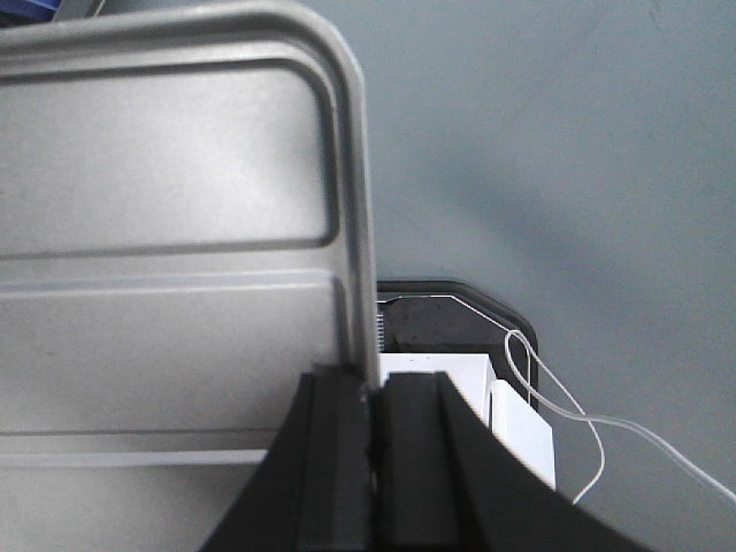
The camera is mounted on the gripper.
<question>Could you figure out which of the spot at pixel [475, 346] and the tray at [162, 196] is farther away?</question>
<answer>the spot at pixel [475, 346]</answer>
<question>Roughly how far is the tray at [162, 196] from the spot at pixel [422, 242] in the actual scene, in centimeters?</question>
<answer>83.8 cm</answer>
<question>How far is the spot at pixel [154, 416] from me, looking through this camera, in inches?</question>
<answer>5.7 in</answer>
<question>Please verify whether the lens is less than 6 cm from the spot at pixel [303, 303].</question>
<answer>no</answer>
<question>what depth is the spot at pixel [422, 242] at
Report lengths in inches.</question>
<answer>37.6 in</answer>
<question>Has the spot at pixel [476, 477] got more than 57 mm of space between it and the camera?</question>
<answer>yes</answer>
